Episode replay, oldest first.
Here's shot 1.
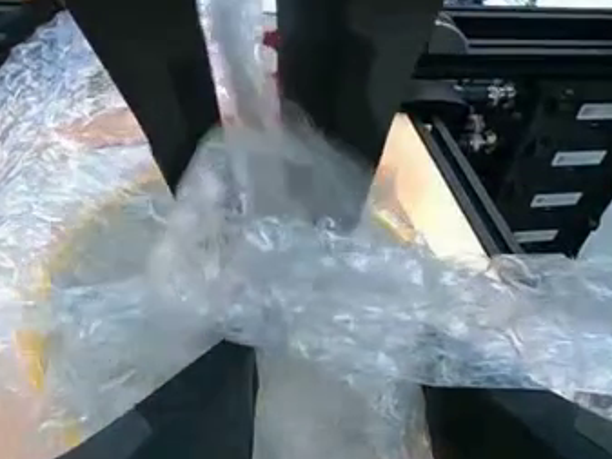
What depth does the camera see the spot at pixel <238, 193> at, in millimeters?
106
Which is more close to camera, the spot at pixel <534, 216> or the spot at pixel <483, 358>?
spot at pixel <483, 358>
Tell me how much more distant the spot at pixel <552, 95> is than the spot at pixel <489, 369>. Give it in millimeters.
337
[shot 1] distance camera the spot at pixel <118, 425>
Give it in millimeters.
67
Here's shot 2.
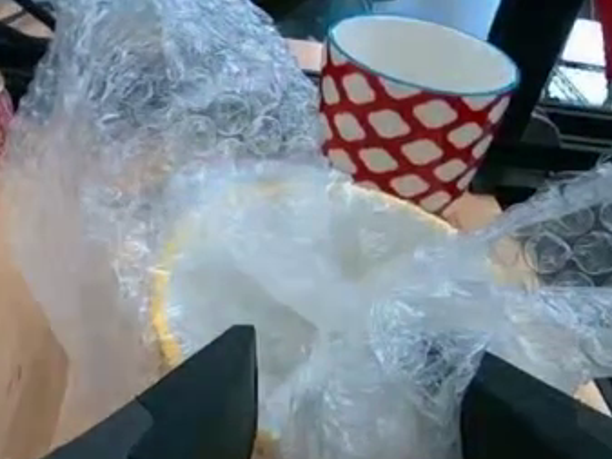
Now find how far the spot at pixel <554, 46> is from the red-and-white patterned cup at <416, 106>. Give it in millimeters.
153
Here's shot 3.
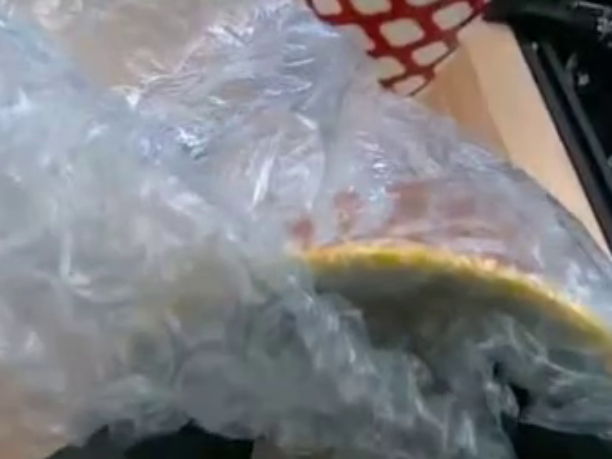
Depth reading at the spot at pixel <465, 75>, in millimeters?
298
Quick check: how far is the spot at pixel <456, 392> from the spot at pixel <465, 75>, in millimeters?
245
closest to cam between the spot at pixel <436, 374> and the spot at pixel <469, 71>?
spot at pixel <436, 374>
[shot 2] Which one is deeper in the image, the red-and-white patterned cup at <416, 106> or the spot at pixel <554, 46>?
spot at pixel <554, 46>
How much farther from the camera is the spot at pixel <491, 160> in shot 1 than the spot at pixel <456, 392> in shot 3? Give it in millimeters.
382
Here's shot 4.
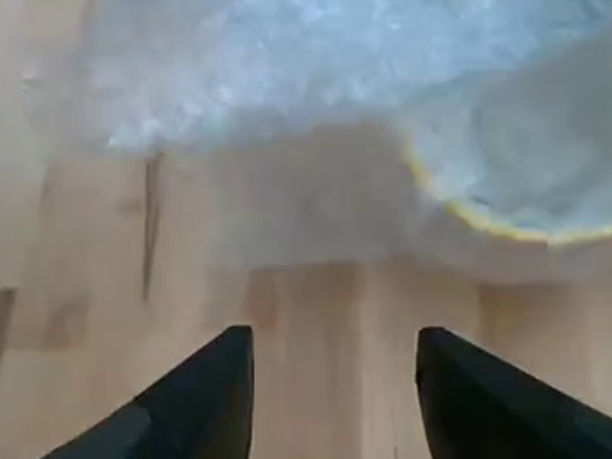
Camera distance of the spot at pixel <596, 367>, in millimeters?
233
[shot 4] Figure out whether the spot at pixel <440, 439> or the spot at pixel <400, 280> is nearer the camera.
spot at pixel <440, 439>
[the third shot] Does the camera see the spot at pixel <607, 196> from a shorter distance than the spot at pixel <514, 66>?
Yes.
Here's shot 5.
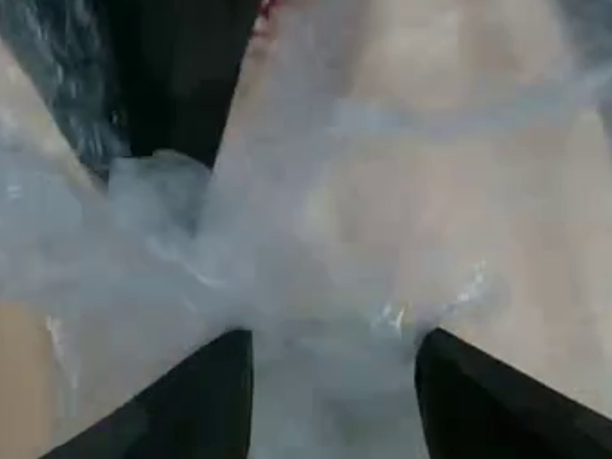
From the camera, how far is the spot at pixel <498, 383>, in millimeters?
80
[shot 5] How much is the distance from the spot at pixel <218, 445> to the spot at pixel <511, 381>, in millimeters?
41
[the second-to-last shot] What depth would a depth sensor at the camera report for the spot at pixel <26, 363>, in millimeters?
259
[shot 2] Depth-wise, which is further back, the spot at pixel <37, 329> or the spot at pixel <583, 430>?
spot at pixel <37, 329>
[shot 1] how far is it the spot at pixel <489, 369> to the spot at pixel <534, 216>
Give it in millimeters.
451
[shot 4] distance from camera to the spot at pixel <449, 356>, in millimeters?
90
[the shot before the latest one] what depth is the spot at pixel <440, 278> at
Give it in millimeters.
256
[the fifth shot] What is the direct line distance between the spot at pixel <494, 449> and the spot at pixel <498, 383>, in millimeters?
9
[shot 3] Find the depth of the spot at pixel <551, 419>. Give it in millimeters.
69
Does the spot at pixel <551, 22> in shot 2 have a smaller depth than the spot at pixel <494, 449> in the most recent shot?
No.
